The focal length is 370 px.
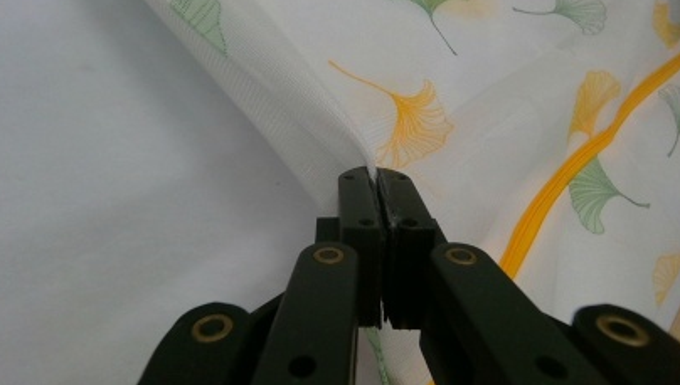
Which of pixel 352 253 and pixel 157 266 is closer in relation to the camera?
pixel 352 253

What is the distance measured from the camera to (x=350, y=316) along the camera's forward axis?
5.7 centimetres

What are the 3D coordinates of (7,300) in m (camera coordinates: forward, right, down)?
(0.107, -0.099, 0.032)

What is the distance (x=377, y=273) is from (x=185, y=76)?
114 millimetres

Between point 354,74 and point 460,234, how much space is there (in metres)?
0.090

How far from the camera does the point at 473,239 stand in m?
0.173

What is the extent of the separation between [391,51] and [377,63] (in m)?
0.012

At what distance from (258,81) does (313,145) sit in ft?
0.092

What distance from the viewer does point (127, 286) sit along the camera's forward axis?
11.9 cm

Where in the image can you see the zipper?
(568, 172)

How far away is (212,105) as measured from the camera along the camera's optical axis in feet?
0.479

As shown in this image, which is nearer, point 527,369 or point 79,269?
point 527,369

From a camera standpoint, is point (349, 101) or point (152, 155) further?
point (349, 101)

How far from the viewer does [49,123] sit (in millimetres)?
123

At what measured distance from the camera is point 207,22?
11.6 cm

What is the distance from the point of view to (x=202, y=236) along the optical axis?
0.430ft

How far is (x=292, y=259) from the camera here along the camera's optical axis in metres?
0.140

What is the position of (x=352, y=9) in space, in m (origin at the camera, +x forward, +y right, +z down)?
(0.185, 0.006, -0.093)
